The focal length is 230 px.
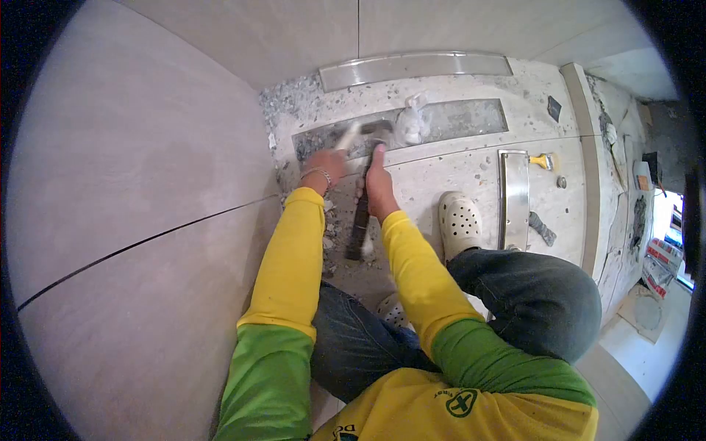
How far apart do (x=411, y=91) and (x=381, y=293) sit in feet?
1.817

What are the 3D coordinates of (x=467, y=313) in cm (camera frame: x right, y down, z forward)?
(16.3, 13.2, 28.1)

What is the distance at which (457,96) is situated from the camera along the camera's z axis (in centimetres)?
50.4

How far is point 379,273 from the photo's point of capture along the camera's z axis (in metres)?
0.603

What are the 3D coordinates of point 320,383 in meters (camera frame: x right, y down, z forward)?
(-0.050, 0.239, 0.273)

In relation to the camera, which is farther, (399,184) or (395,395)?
(399,184)

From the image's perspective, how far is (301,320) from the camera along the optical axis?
0.913 feet

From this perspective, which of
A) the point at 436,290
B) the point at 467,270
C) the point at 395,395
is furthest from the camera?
the point at 467,270

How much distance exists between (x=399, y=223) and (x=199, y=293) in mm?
327

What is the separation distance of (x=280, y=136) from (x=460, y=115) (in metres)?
0.499

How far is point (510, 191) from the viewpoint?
1.688ft

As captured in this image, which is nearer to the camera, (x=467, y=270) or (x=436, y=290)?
(x=436, y=290)

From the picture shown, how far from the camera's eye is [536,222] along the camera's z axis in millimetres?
543

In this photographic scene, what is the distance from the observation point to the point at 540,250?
23.07 inches

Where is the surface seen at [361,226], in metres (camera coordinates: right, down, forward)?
(0.014, 0.009, 0.484)

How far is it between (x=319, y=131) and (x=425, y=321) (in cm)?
50.3

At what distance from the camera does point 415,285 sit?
336 mm

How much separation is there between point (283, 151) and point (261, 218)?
20.9cm

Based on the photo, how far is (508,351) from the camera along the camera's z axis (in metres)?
0.180

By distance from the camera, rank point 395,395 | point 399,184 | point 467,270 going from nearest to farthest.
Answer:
point 395,395 → point 467,270 → point 399,184

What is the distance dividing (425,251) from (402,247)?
41mm

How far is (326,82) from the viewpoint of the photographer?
0.493m

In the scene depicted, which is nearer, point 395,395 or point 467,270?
point 395,395
